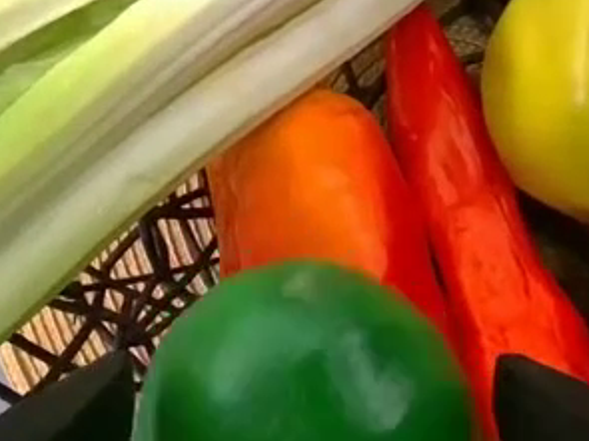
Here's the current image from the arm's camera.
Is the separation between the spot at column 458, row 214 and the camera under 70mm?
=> No.
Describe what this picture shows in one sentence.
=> A close-up of colorful, shiny produce in a dark woven basket, with a rounded green item in front, orange and red pieces behind it, pale green stalks on the left and a yellow round item on the right.
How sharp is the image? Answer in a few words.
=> Somewhat soft, with blurry areas near the bottom.
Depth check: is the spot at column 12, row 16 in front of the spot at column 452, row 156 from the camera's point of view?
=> Yes.
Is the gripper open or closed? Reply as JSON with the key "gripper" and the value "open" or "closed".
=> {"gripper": "open"}
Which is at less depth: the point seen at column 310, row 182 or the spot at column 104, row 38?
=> It's the spot at column 104, row 38.
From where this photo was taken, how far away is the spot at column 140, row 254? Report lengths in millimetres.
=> Close to 206mm.
